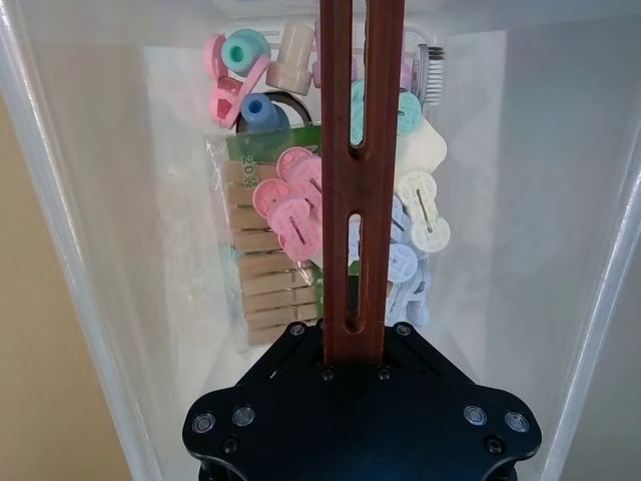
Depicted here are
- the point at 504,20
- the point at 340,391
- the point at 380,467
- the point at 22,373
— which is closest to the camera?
the point at 380,467

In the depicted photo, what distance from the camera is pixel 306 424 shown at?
10.7cm

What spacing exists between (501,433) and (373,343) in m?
0.04

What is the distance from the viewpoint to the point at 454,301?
368 millimetres

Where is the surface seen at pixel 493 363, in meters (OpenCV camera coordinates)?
(0.178, 0.125, 0.398)

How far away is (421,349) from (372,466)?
0.05 meters

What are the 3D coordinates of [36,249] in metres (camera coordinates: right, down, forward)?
(-0.273, 0.008, 0.378)

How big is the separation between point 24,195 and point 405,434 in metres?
0.41

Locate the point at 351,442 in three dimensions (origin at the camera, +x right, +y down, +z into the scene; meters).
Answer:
(0.008, 0.052, 0.102)

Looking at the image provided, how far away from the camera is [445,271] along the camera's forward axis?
0.36m

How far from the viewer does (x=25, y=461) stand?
42.1 centimetres

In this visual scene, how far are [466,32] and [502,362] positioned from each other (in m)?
0.31

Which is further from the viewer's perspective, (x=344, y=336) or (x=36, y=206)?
(x=36, y=206)

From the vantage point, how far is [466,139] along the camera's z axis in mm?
334

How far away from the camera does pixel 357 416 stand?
10.9 cm

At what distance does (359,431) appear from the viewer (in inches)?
4.12

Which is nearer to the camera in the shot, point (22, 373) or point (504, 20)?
point (504, 20)

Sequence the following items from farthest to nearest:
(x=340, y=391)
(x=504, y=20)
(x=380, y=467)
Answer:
(x=504, y=20)
(x=340, y=391)
(x=380, y=467)

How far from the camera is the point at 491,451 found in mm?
100

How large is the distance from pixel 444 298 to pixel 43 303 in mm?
393

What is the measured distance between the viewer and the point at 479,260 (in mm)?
358

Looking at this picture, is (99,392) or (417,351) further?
(99,392)
